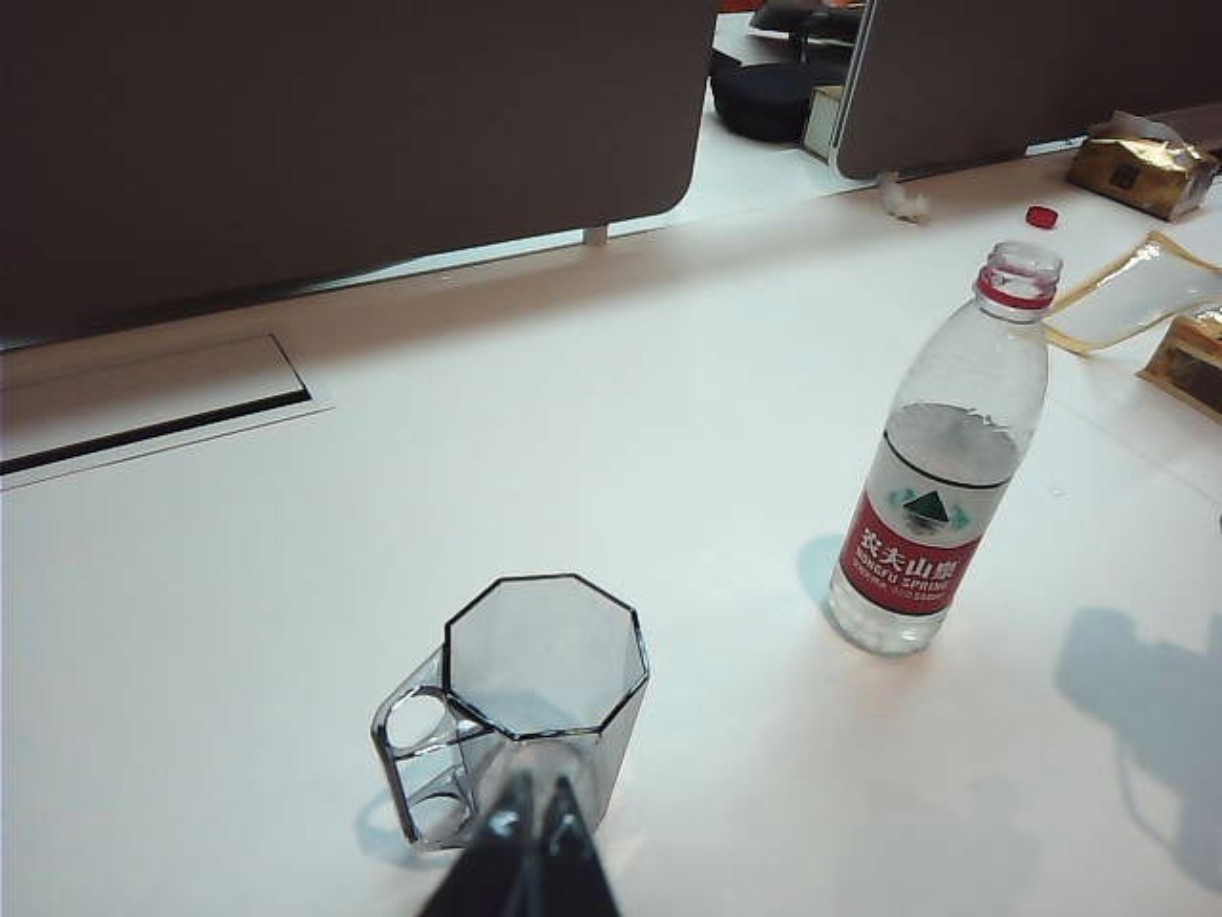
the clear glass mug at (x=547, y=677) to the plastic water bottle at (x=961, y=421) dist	0.214 m
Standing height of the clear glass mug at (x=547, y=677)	0.105 m
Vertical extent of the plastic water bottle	0.227 m
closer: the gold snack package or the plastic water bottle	the plastic water bottle
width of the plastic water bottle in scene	0.059 m
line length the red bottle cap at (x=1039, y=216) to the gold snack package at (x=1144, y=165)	0.171 m
